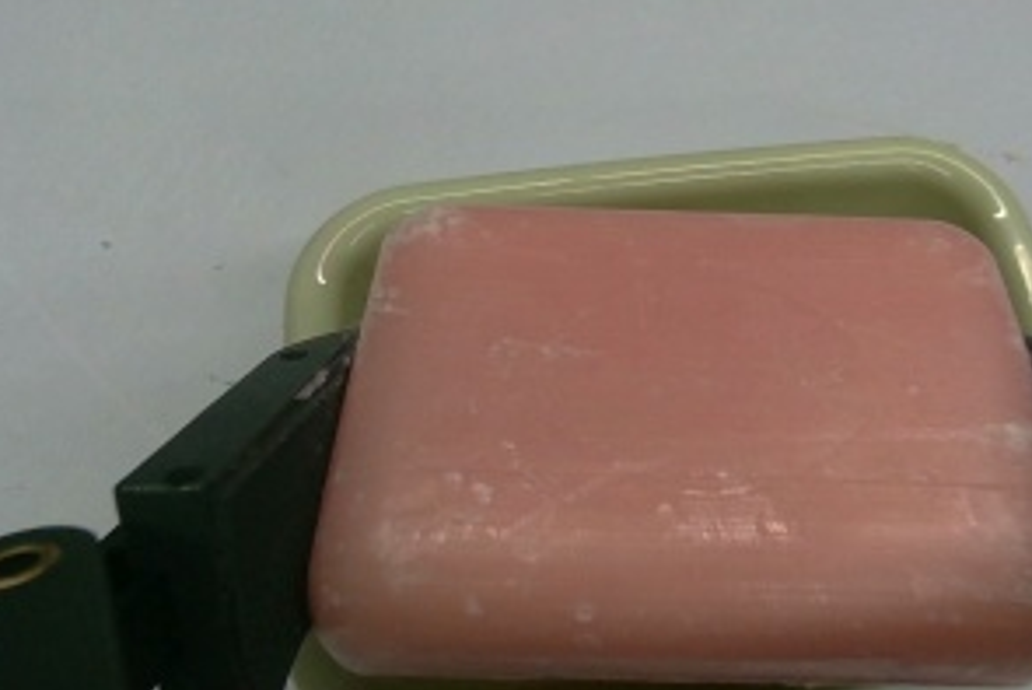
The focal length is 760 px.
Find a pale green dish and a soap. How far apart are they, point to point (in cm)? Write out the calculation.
Pale green dish: pixel (897, 180), depth ≈ 13.1 cm
Soap: pixel (701, 474), depth ≈ 7.2 cm
Offset in the image plane ≈ 5.7 cm
Depth offset = 13.1 - 7.2 = 5.9 cm
Straight-line distance = √(offset in the image plane² + depth offset²) = √(5.7² + 5.9²) = 8.2 cm
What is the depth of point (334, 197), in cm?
16.0
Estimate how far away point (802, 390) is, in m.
0.077
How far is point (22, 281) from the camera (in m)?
0.149
